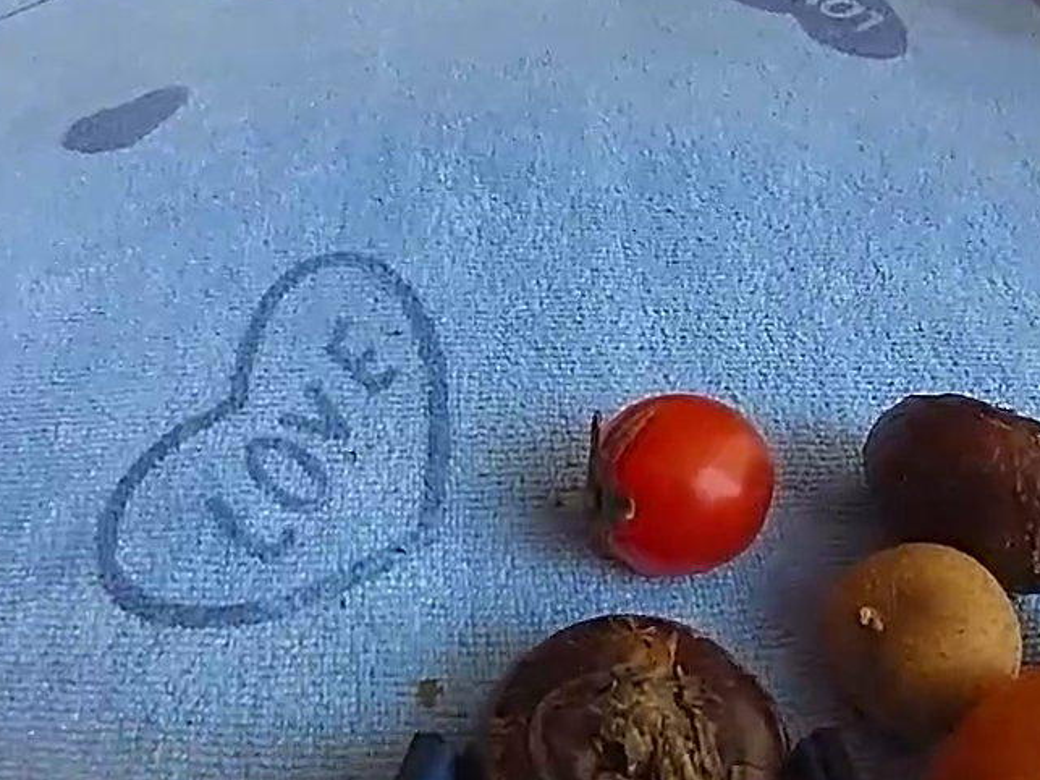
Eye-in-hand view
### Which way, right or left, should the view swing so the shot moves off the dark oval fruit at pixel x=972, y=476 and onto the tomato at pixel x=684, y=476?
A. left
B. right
A. left

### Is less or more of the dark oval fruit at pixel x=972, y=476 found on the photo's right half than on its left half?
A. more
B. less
A. more

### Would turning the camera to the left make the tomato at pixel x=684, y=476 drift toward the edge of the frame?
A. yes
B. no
A. yes

